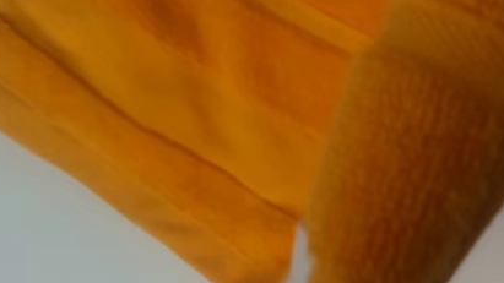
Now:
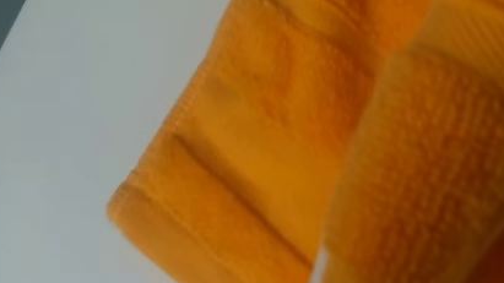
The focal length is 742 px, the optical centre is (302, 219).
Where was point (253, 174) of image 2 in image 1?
[70, 37]
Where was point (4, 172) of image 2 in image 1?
out of view
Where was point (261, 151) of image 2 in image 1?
[73, 16]
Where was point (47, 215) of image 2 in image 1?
out of view
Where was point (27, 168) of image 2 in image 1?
out of view
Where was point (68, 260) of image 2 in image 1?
out of view
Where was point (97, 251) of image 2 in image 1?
out of view
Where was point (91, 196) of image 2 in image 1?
out of view
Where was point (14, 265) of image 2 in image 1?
out of view
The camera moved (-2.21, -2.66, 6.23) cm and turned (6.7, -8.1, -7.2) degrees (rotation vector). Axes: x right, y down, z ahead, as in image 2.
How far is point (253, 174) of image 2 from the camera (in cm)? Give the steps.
In image 1: (70, 37)
Lens distortion: small
Without the rotation = (70, 37) rotated by (-6.7, 8.1, 7.2) degrees = (202, 111)
Shift in y = 111 - 174 = -63 px
Pixels from centre = 111 - 219 = -108 px
Depth = (focal length · move down - pixels from centre · move ahead) / shift = (742 · (-2.66) - (-108) · 6.23) / (-63) = (-1973.72 - (-672.84)) / (-63) = -1300.88 / (-63) = 20.6 cm
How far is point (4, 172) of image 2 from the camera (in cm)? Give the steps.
In image 1: out of view, so can't triangulate
Depth ≈ 29.7 cm
